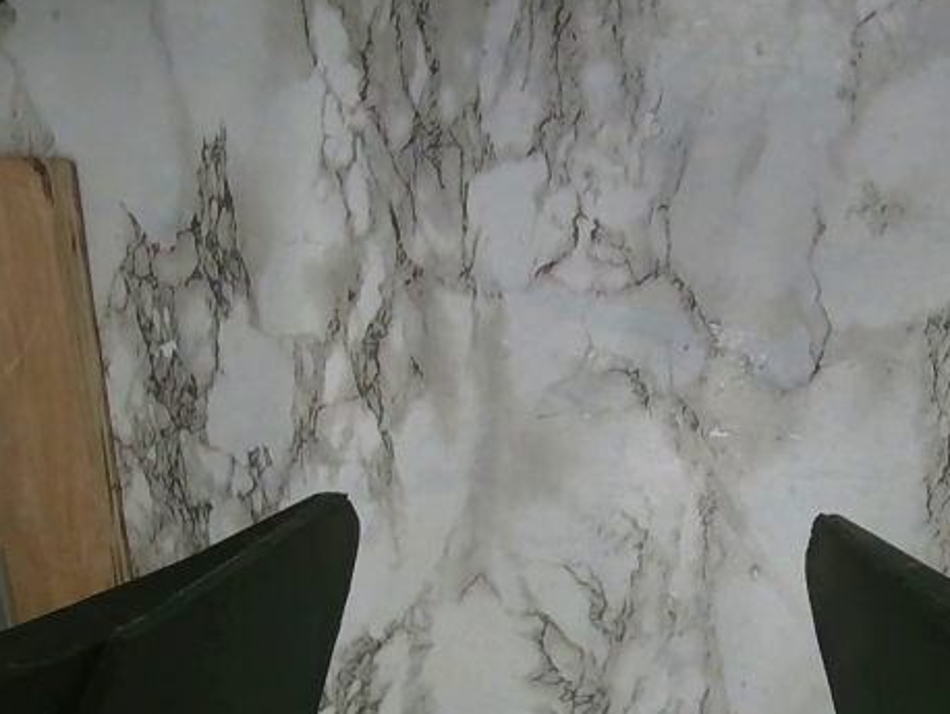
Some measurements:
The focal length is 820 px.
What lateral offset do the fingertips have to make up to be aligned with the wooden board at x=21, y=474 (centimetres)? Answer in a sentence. The lateral shift required before the jaws line up with the wooden board at x=21, y=474 is 24.7 cm left.
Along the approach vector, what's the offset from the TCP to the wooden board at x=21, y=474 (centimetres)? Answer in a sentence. In the pointing direction, the distance still to close between the jaws and the wooden board at x=21, y=474 is 13.2 cm.
